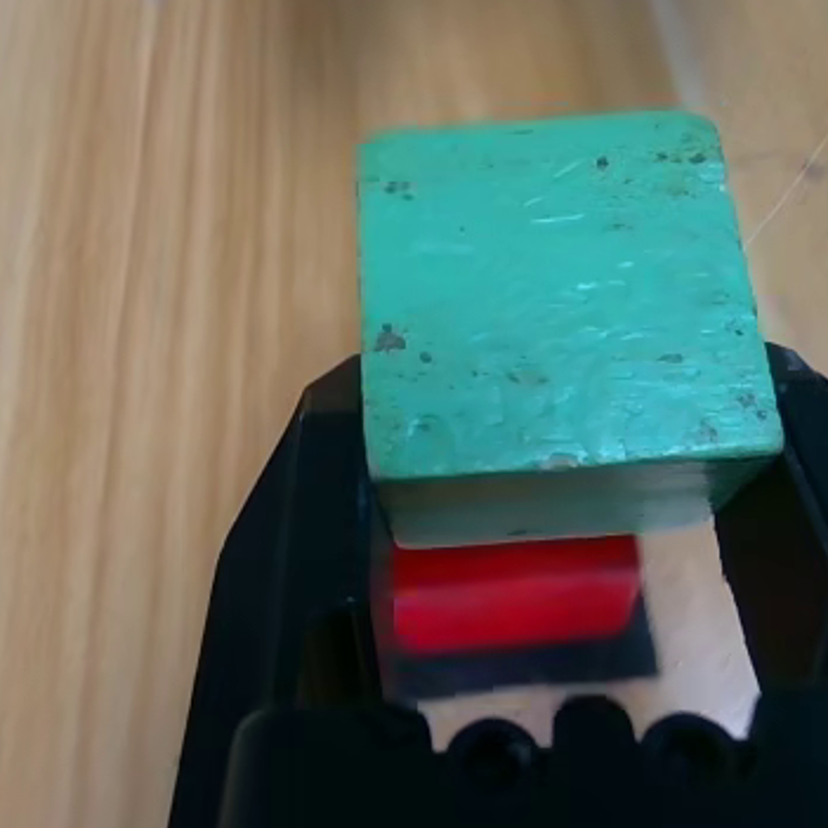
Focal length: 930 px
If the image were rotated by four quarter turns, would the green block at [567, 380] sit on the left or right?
Right
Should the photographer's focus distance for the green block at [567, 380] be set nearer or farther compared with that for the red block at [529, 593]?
Nearer
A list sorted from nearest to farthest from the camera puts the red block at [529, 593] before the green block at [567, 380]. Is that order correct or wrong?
Wrong
